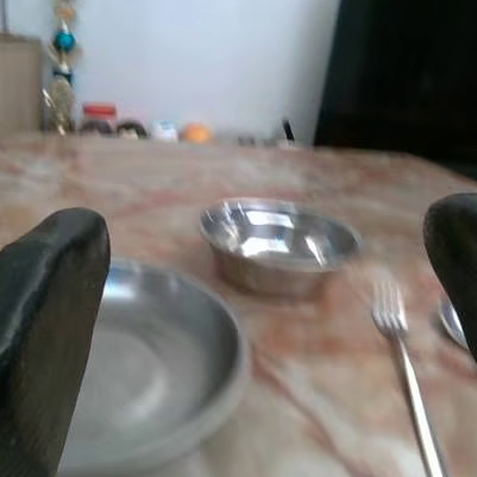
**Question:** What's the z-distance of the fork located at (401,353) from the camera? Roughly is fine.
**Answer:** It's roughly 32 centimeters from the lens.

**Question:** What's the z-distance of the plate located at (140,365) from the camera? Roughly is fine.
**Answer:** It's roughly 29 centimeters from the lens.

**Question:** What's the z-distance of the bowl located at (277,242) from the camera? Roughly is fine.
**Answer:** It's roughly 44 centimeters from the lens.

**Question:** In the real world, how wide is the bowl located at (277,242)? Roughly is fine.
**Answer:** Approximately 12 centimeters.

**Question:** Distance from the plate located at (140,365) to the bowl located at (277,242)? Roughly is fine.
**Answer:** That's roughly 20 centimeters.

